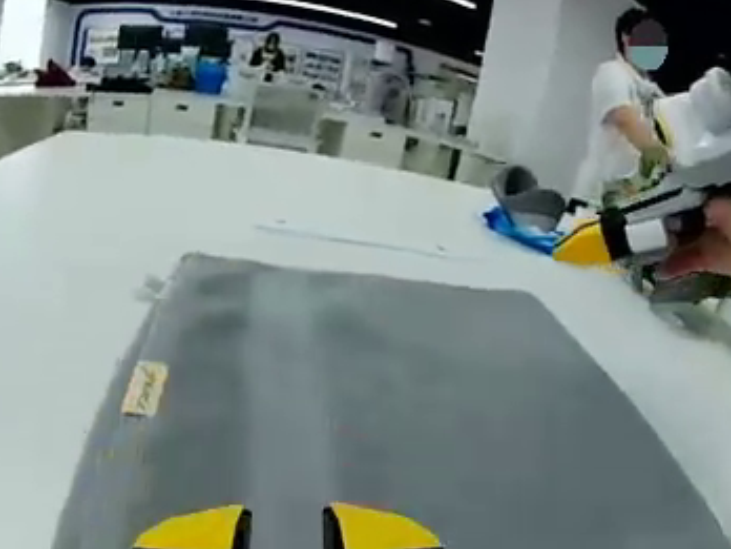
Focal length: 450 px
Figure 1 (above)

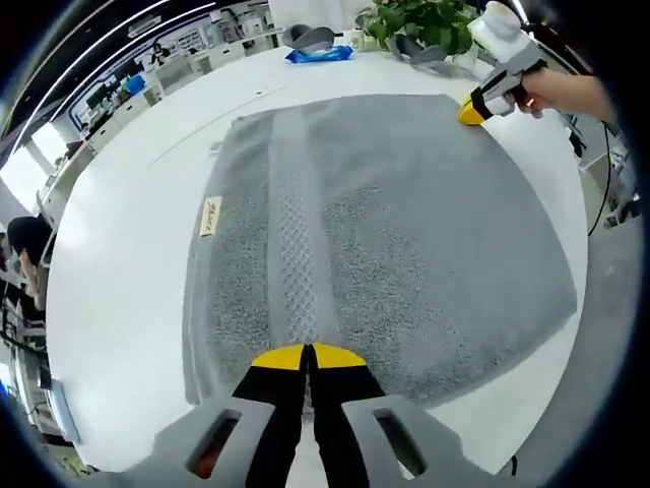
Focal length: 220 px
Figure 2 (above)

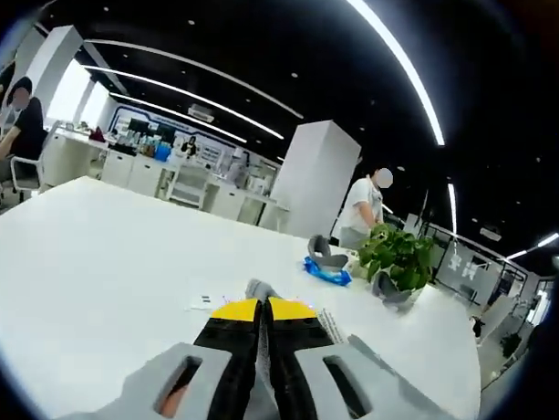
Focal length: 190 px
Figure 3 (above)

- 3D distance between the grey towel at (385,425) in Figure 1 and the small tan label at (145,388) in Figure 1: 13.3 centimetres
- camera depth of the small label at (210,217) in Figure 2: 17.8 centimetres
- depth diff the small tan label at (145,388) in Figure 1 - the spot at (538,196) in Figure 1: -48.0 centimetres
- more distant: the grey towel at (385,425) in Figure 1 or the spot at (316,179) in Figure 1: the spot at (316,179) in Figure 1
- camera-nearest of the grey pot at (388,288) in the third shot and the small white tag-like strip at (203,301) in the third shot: the small white tag-like strip
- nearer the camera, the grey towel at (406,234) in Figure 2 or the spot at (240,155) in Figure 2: the grey towel at (406,234) in Figure 2
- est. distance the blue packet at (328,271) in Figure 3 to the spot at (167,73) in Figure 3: 524.5 centimetres
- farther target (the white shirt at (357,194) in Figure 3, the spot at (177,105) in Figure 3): the spot at (177,105) in Figure 3
